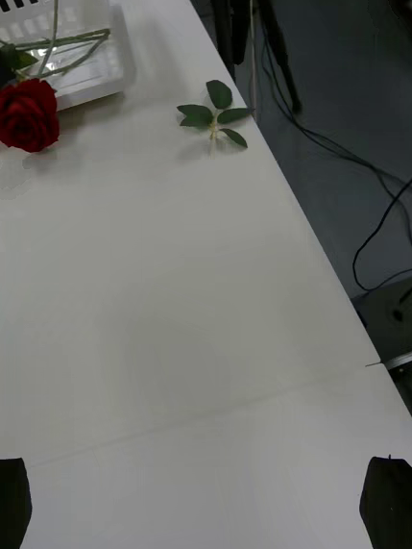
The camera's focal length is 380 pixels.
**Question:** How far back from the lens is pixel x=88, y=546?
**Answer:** About 0.292 m

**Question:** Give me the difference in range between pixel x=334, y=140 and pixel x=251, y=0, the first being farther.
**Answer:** About 0.588 m

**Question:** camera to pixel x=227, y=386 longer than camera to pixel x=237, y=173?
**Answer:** No

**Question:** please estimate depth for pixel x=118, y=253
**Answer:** About 0.434 m

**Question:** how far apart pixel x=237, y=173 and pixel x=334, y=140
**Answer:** About 1.231 m

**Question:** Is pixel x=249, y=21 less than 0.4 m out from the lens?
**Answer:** No

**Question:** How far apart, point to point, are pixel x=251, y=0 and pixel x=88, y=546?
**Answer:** About 1.130 m

